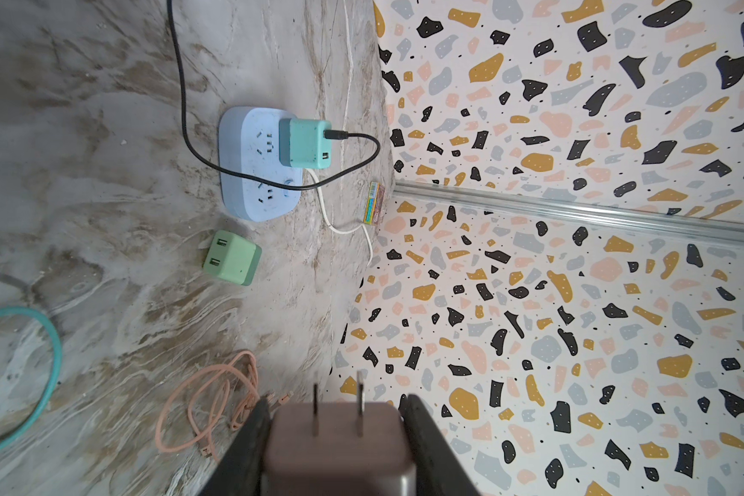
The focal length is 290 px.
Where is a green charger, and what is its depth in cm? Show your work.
Position in the image: (232, 258)
Edge pixels: (208, 249), (256, 267)
Size in the image = sqrt((256 - 208)**2 + (267 - 249)**2) = 51 px
Actual size ~ 4.8 cm
Depth = focal length * actual size / size in the image = 290 * 4.8 / 51 = 27.3 cm
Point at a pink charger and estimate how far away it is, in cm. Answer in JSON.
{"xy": [333, 440], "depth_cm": 7.7}
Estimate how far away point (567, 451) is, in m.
0.577
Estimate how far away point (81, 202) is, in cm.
17.4
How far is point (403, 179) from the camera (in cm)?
86.4
